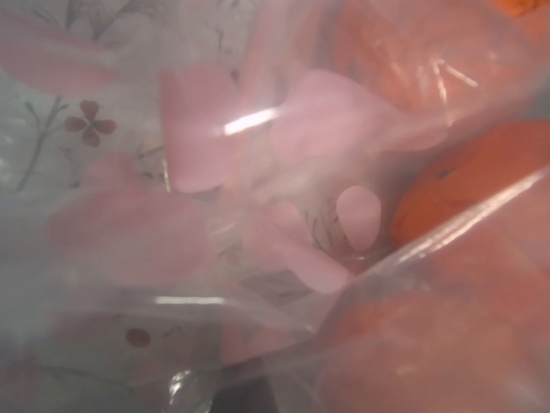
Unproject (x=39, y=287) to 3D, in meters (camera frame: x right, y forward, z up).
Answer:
(-0.072, 0.070, -0.023)

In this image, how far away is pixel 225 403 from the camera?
0.065 metres

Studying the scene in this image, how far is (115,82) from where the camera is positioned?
8.3cm

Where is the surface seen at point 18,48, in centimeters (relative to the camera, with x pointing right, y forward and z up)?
(-8.0, 7.1, 4.6)

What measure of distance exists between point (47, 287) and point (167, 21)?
95 mm

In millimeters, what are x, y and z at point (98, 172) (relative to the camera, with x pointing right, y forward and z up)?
(-59, 79, 11)

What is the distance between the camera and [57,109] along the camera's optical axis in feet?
0.245

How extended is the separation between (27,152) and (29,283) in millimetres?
37

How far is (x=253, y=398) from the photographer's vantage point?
6.8 cm

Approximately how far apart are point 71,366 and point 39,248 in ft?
0.117

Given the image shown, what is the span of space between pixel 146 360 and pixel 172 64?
98mm

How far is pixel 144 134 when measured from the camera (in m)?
0.086

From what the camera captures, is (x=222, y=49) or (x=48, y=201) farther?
(x=222, y=49)

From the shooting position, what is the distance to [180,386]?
84 mm

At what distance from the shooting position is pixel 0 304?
0.065 metres

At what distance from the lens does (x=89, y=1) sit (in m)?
0.081

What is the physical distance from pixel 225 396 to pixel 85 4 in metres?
0.123

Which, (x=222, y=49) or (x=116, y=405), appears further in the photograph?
(x=222, y=49)

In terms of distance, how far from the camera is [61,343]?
72 mm

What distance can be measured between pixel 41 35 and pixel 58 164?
4.0 centimetres

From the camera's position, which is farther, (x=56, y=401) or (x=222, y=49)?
(x=222, y=49)
